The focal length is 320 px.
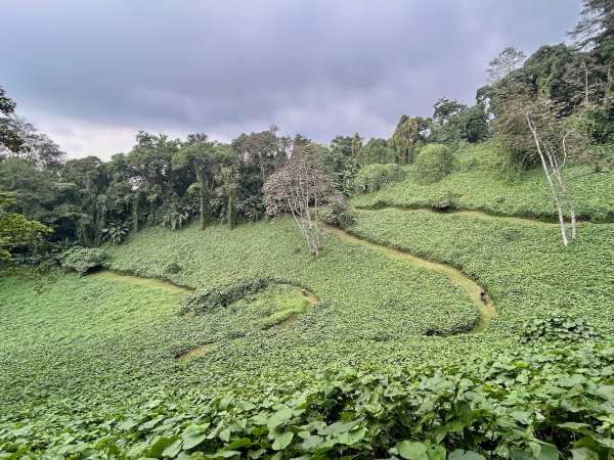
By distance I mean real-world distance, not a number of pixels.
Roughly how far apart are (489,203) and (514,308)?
10.3 m

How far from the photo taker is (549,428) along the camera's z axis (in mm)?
1729

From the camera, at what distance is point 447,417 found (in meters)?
1.67

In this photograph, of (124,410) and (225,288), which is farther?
(225,288)

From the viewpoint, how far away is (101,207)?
3403 centimetres

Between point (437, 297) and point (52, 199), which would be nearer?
point (437, 297)

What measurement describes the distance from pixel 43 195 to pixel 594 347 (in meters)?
39.3

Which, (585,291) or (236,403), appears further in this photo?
(585,291)

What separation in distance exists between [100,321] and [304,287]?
460 inches

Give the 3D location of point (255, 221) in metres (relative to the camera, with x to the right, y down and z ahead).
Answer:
(-4.59, -0.77, 28.47)

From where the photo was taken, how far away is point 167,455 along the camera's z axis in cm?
158

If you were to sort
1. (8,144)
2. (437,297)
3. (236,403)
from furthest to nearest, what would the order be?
(437,297)
(8,144)
(236,403)

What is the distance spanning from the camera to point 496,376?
10.4 feet

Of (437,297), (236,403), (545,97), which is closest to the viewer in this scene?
(236,403)

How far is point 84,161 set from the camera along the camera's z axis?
1378 inches

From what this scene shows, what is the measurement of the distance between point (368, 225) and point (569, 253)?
39.1 feet

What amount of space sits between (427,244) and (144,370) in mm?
15014

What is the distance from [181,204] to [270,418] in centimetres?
3344

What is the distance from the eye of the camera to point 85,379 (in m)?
9.60

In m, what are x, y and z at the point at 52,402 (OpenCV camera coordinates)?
(-6.10, 4.14, 7.69)

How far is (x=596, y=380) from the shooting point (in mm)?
2107

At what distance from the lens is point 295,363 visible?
8609mm

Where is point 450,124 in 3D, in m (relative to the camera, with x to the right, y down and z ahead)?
(14.81, -10.91, 33.03)
